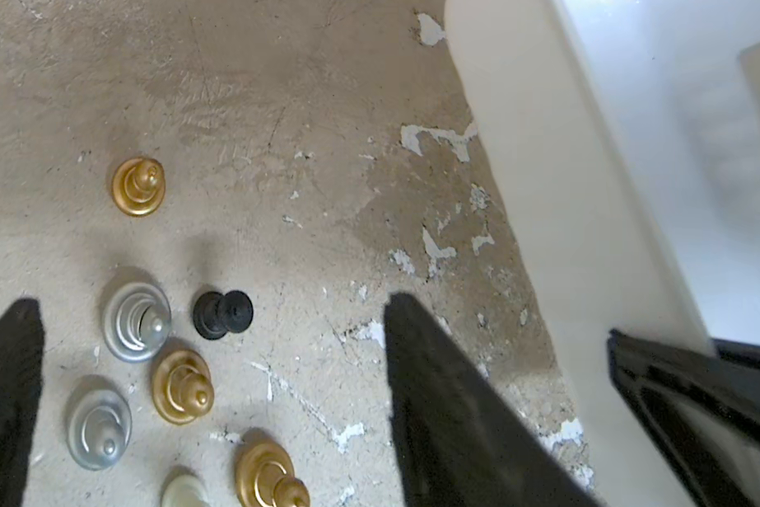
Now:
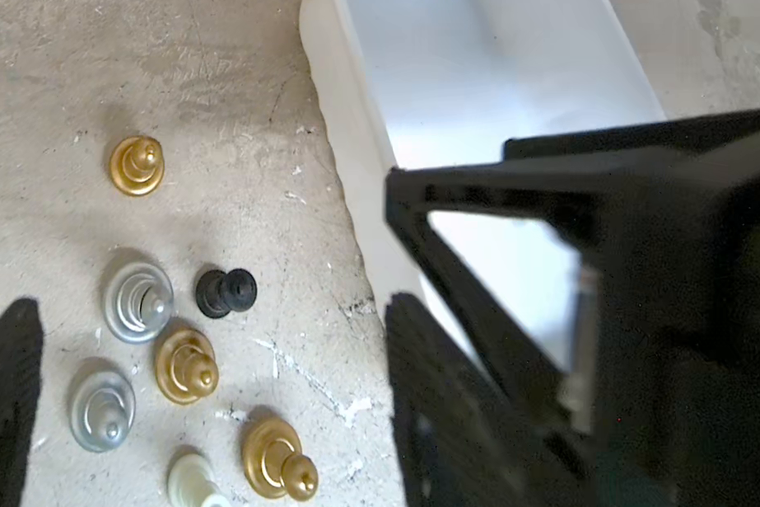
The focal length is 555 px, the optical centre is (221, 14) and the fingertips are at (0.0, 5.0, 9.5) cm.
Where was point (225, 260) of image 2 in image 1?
[222, 282]
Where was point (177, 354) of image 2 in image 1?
[173, 373]
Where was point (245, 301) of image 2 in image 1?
[241, 323]
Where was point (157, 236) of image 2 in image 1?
[156, 256]
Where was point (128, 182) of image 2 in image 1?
[129, 202]
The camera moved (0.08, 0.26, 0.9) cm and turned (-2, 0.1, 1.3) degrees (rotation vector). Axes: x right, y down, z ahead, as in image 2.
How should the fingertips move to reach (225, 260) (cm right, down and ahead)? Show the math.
In image 1: (222, 282)
Lens distortion: small
Without the rotation = (222, 282) rotated by (2, -0.1, -1.3) degrees = (227, 258)
Shift in x = 227 − 225 = 2 px, too small to triangulate
Depth by eye ≈ 25.6 cm
Right of the camera ≈ 0.2 cm
Down from the camera ≈ 10.7 cm
From the fingertips = (right, down, depth) − fingertips = (0.2, 10.7, 25.6) − (0.0, 5.0, 9.5) = (0.2, 5.7, 16.1) cm
Would closing now pinch that exact spot? no
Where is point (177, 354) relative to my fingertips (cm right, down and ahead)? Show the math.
In image 1: (173, 373)
Lens distortion: small
Without the rotation = (173, 373) rotated by (2, -0.1, -1.3) degrees = (181, 347)
Shift in y = 347 − 354 = -7 px, too small to triangulate
Depth by eye ≈ 22.6 cm
Right of the camera ≈ -1.8 cm
Down from the camera ≈ 13.0 cm
From the fingertips = (right, down, depth) − fingertips = (-1.8, 13.0, 22.6) − (0.0, 5.0, 9.5) = (-1.8, 8.0, 13.1) cm
Would closing now pinch that exact spot? no
